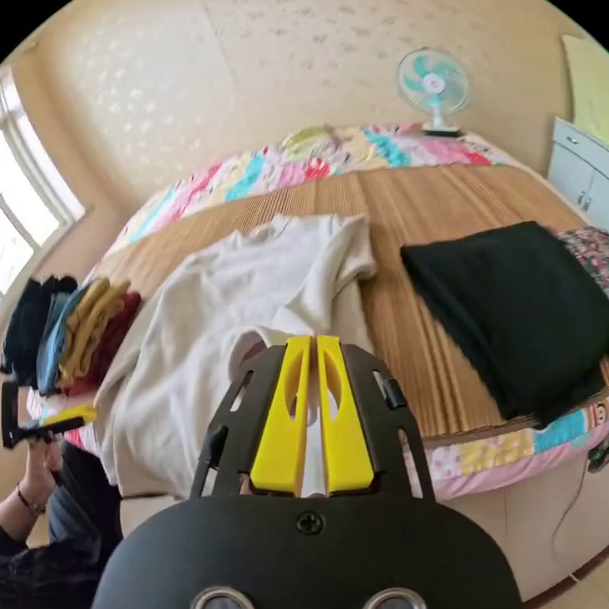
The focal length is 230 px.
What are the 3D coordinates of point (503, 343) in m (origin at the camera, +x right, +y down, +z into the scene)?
(0.281, 0.043, 0.255)

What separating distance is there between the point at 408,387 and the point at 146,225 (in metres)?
1.50

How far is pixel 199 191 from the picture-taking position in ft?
3.96

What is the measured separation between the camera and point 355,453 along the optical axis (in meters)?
0.06

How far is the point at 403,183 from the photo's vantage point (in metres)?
0.69

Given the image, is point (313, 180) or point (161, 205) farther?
point (161, 205)

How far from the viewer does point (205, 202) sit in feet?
3.39

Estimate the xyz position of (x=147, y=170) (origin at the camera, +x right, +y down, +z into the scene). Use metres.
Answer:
(-1.219, -1.102, 1.470)

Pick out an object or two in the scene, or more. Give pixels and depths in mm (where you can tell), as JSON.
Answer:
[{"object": "folded black garment", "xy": [517, 310], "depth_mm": 273}, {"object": "fan", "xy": [433, 86]}, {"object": "white shirt", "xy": [226, 310]}, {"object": "white cabinet", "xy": [601, 177]}]

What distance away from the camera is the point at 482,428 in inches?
9.22

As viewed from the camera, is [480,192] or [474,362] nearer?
[474,362]

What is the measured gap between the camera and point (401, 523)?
35 millimetres

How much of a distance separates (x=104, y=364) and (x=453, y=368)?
0.81m

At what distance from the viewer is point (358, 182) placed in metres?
0.74

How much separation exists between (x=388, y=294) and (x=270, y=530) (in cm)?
42.1

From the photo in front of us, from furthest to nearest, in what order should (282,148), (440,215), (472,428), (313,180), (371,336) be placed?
(282,148)
(313,180)
(440,215)
(371,336)
(472,428)

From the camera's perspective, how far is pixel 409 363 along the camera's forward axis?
326 mm

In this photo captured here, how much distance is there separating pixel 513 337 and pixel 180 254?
913mm
